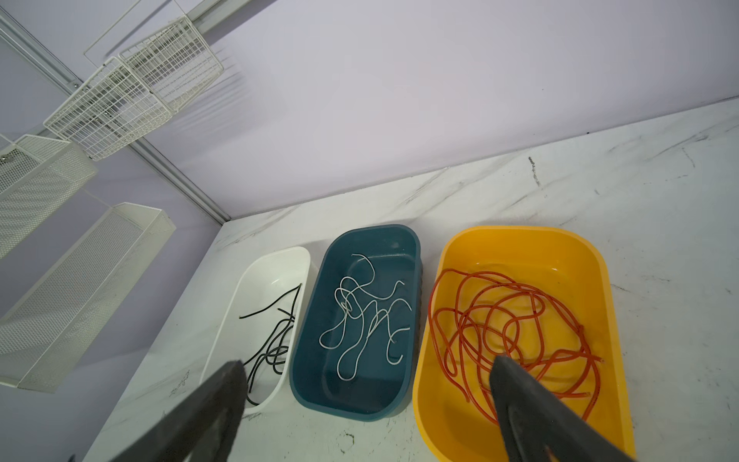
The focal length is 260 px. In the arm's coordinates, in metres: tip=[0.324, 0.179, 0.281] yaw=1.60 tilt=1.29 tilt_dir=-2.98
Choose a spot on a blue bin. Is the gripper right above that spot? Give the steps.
Blue bin: at (365, 398)
Spot straight below the gripper: (475, 454)
Error right in the image ~ -0.119 m
Error up in the image ~ 0.058 m
Image right, in the arm's axes = (cos(yaw), sin(yaw)) = (cos(1.60), sin(1.60)) = (-0.029, 1.000)
Image up, in the arm's axes = (-sin(yaw), cos(yaw)) = (-1.000, -0.029)
Move = error right * image right + error up * image up = -0.119 * (-0.029, 1.000) + 0.058 * (-1.000, -0.029) = (-0.055, -0.121) m
New position = tip + move = (0.324, 0.179) + (-0.055, -0.121) = (0.269, 0.058) m
Length of the move = sqrt((-0.055)**2 + (-0.121)**2) = 0.133 m
Lined up (within 0.02 m)? 0.133 >= 0.02, so no
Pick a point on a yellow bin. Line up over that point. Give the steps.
Yellow bin: at (545, 257)
Spot straight below the gripper: (475, 454)
Error right in the image ~ 0.140 m
Error up in the image ~ 0.168 m
Image right, in the arm's axes = (cos(yaw), sin(yaw)) = (cos(1.60), sin(1.60)) = (-0.029, 1.000)
Image up, in the arm's axes = (-sin(yaw), cos(yaw)) = (-1.000, -0.029)
Move = error right * image right + error up * image up = 0.140 * (-0.029, 1.000) + 0.168 * (-1.000, -0.029) = (-0.172, 0.135) m
New position = tip + move = (0.324, 0.179) + (-0.172, 0.135) = (0.152, 0.314) m
Length of the move = sqrt((-0.172)**2 + 0.135**2) = 0.219 m
Lined up before the move (within 0.02 m)? 0.219 >= 0.02, so no
